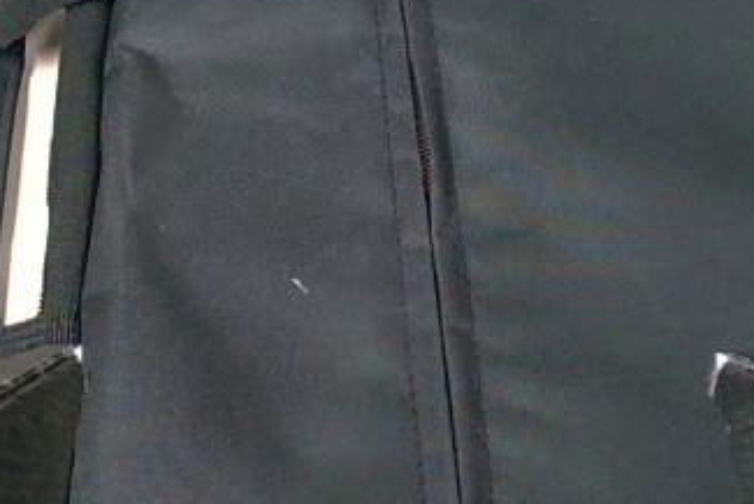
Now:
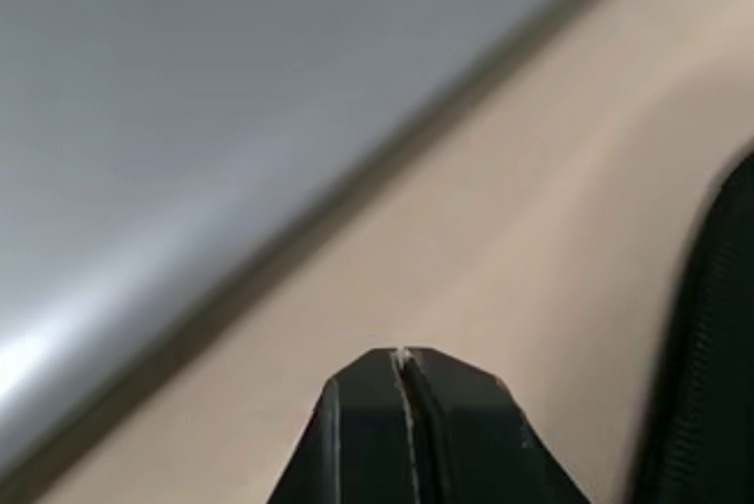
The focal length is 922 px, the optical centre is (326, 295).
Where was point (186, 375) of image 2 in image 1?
out of view
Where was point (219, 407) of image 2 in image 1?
out of view
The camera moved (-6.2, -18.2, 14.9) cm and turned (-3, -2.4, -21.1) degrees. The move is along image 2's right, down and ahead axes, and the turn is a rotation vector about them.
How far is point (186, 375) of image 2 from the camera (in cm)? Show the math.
Same point in image 1: out of view, so can't triangulate
Depth by eye ≈ 13.9 cm
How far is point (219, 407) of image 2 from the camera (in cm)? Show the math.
Same point in image 1: out of view, so can't triangulate
Depth by eye ≈ 13.7 cm
